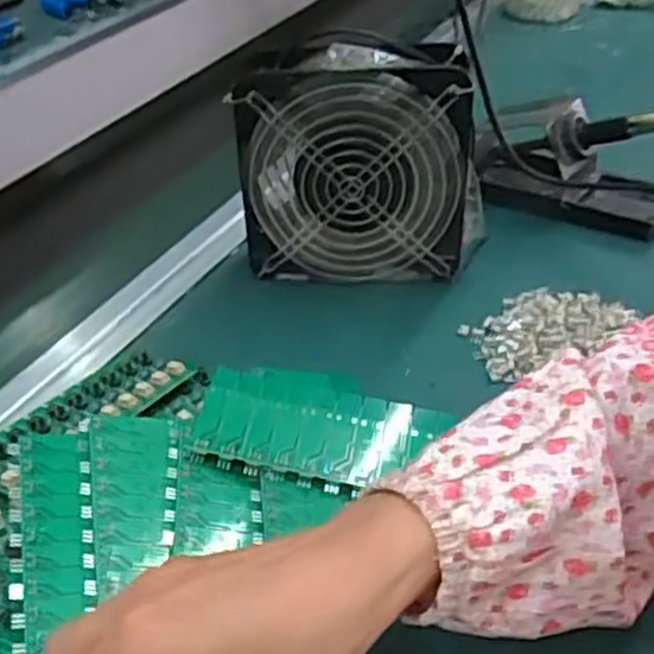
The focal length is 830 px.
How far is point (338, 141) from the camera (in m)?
0.532
